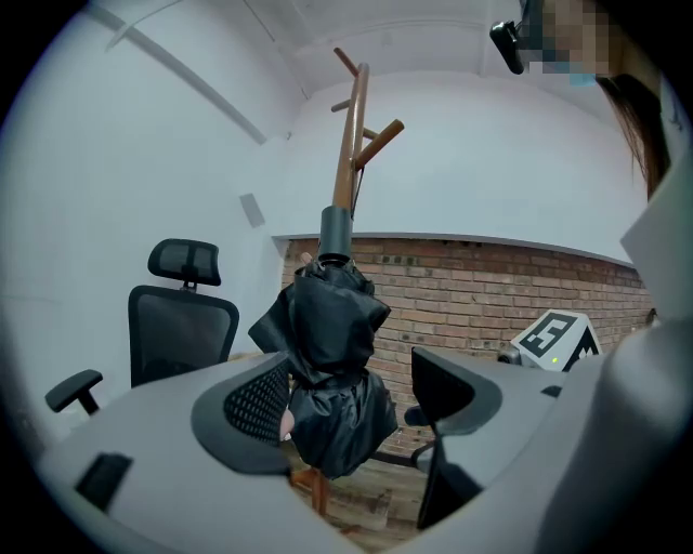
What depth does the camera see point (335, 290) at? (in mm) Its depth is about 123 millimetres.
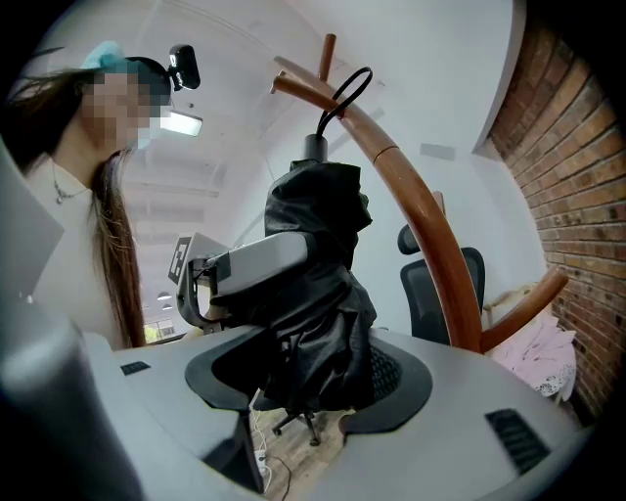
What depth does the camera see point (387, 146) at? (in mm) Its depth is about 114 millimetres.
